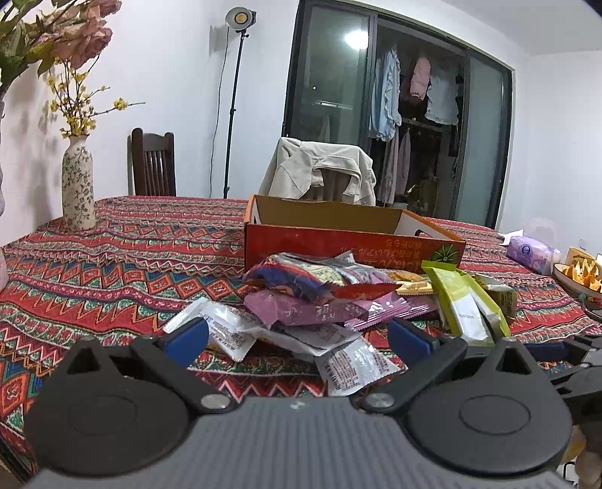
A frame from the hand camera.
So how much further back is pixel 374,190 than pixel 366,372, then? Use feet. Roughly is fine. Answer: 11
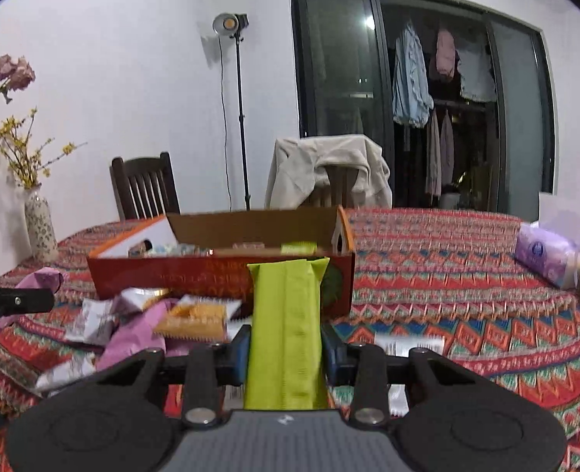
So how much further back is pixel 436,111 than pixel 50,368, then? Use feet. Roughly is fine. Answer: 8
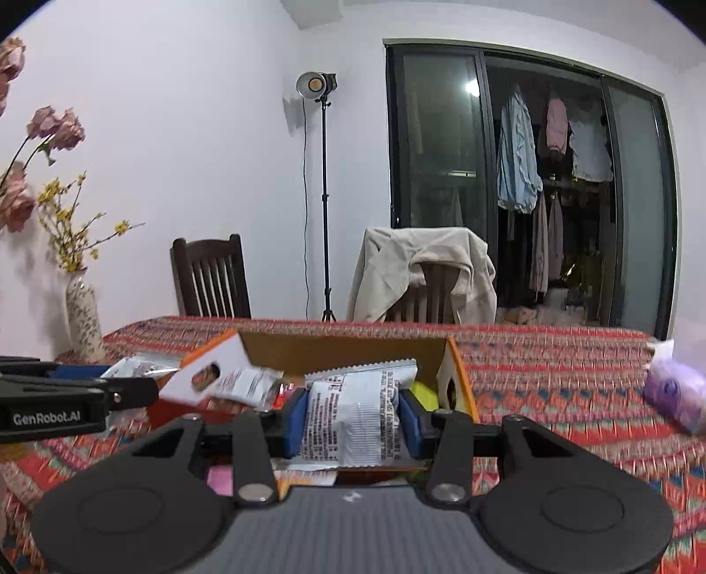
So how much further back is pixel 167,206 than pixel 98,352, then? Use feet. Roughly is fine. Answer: 1
